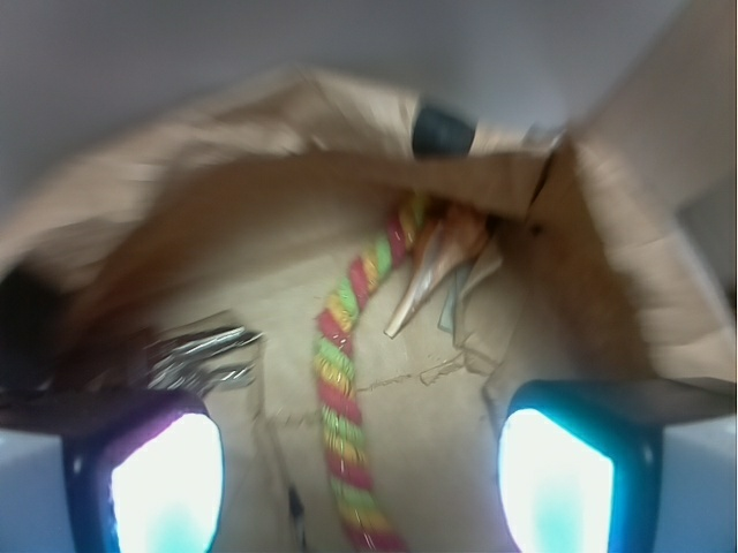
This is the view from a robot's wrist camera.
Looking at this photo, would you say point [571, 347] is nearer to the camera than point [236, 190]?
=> No.
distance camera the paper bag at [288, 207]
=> Estimated at 181 millimeters.
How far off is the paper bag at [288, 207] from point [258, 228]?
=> About 18 millimeters.
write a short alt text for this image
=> a robot gripper's view into a brown container with a colorful twisted rope and a few other small items inside.
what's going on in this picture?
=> a gripper with two glowing fingertips is looking down into a brown paper or cardboard container holding a striped twisted rope, a shiny silvery crumpled item and a pale pointed object.
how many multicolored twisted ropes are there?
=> just one
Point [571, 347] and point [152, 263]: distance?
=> Somewhere around 210 millimeters.
